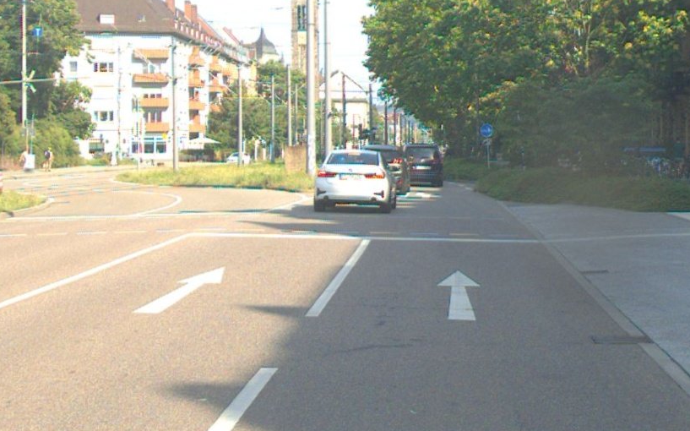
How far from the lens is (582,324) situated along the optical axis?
1240cm

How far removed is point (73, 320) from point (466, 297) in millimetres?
4190

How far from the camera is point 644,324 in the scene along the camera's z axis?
12.2 meters

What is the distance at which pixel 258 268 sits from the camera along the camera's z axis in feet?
56.4

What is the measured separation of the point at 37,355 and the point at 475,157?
59640 mm

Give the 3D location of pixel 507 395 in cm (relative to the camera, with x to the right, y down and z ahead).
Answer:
(104, 110, 873)

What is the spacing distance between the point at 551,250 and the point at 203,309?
8504 millimetres

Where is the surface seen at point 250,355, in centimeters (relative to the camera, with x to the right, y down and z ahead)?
(-70, 99, 1031)

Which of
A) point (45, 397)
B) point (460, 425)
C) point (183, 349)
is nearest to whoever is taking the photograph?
point (460, 425)

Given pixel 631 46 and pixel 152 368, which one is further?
pixel 631 46

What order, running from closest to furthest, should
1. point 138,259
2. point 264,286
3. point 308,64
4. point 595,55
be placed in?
point 264,286, point 138,259, point 308,64, point 595,55

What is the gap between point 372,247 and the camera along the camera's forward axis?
67.8 feet

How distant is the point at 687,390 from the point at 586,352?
1681 mm

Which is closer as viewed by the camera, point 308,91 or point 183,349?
point 183,349

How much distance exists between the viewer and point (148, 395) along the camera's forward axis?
8.55m

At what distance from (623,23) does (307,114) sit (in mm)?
22884

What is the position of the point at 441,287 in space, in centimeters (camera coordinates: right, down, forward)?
(106, 76, 1507)

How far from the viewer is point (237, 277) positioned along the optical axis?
1617 centimetres

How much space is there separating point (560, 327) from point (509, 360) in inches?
87.8

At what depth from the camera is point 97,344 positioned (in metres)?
10.8

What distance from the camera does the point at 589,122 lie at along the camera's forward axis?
37469 millimetres

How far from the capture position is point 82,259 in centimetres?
1869

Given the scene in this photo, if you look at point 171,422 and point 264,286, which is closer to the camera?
point 171,422
